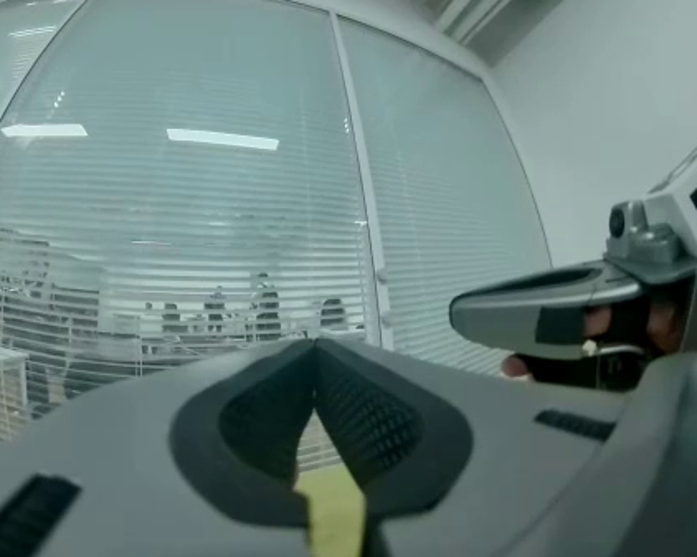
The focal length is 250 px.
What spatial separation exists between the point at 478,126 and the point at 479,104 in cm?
22.7

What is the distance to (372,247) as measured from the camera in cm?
64.1

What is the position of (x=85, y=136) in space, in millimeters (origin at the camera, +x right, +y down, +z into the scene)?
(-619, -303, 326)

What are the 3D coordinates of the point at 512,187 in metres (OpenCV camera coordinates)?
(0.811, -0.399, 1.066)

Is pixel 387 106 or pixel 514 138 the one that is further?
pixel 514 138

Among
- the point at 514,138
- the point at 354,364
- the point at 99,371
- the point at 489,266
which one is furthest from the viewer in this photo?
the point at 514,138

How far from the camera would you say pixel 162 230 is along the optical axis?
0.425 metres

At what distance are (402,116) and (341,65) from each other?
29.7cm

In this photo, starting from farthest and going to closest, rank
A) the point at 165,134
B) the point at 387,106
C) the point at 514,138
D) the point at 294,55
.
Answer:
the point at 514,138
the point at 387,106
the point at 294,55
the point at 165,134

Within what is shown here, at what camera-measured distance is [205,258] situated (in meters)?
0.467

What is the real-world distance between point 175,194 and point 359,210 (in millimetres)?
455

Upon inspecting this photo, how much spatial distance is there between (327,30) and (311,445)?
4.549 ft

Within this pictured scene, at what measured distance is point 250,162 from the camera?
524 millimetres

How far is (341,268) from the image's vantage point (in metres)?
0.607

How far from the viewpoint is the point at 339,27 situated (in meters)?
0.725

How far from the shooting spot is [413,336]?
0.679 meters

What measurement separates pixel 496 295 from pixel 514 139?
1564mm

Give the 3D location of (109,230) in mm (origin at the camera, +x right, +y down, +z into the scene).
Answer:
(-488, -74, 370)

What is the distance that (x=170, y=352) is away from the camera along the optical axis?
0.426m

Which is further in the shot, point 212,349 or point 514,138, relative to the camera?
point 514,138

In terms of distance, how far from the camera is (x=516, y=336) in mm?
124

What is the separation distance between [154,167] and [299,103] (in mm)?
451

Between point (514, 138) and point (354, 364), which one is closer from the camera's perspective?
point (354, 364)
